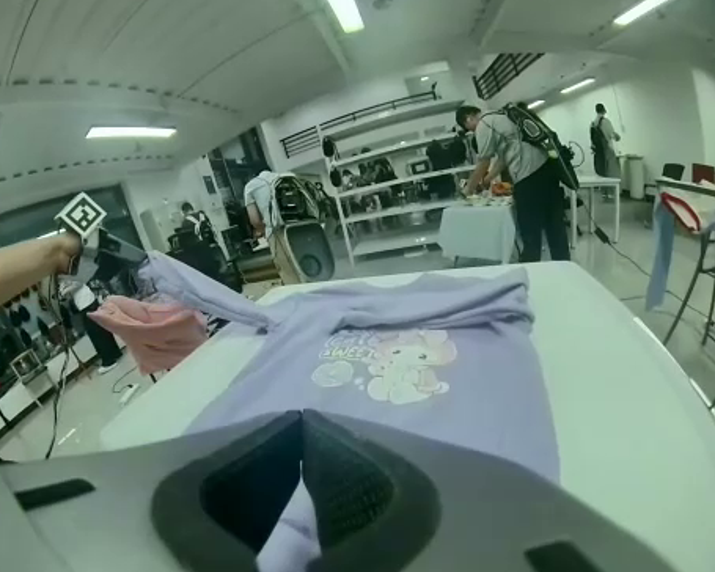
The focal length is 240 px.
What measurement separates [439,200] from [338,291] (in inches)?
122.81

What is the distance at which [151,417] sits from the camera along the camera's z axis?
245mm

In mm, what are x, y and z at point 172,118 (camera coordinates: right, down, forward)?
(-2370, -2377, 2212)

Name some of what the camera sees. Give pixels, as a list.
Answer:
- hem [288,533]
- held sleeve [192,291]

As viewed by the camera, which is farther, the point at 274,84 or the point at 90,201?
the point at 274,84

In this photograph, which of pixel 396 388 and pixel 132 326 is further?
pixel 132 326

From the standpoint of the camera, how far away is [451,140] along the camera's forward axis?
8.853ft

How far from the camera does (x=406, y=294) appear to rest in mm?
475

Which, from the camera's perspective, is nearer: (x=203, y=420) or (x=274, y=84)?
(x=203, y=420)

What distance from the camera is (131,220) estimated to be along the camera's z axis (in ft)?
9.87

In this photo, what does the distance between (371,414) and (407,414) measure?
38 mm

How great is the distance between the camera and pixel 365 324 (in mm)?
383

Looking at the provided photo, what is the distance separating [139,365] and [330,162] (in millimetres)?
3072

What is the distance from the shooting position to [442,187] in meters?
3.51

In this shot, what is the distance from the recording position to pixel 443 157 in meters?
2.87

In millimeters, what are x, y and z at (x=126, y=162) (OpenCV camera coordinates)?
(-3790, -2243, 2584)

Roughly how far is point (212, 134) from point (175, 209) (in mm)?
1514

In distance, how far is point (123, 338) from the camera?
102.5 centimetres
